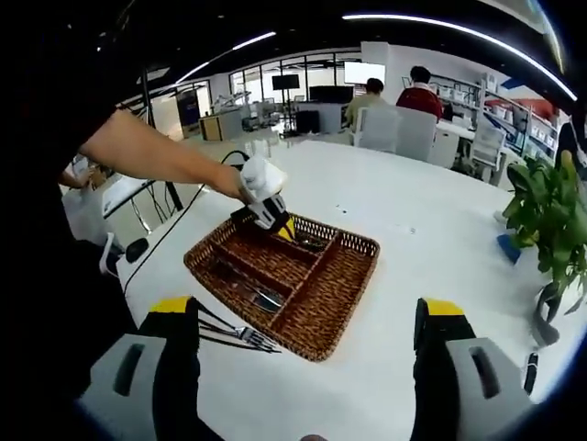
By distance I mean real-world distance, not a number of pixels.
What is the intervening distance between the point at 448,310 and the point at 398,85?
5119 mm

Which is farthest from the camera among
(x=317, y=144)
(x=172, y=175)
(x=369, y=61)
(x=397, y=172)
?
(x=369, y=61)

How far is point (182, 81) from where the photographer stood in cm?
453.4

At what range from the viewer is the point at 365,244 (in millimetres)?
393

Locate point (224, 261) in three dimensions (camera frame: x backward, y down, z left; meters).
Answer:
(-0.409, 0.108, 0.184)

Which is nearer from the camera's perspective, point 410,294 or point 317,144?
point 410,294

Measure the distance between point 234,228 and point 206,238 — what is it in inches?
3.34

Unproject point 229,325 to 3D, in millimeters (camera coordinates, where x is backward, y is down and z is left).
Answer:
(-291, 202, 135)

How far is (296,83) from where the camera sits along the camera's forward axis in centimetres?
343.1

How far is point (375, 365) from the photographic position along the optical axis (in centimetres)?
22.1

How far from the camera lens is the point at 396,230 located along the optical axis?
1.604ft

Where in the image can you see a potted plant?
[546,220]

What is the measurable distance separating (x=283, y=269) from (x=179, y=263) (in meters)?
0.28

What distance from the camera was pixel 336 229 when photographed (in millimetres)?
414

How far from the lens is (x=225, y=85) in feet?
17.02

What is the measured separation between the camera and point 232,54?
4007 millimetres

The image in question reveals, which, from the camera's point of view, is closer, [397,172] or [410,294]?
[410,294]

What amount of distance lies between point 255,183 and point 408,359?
1.293 ft
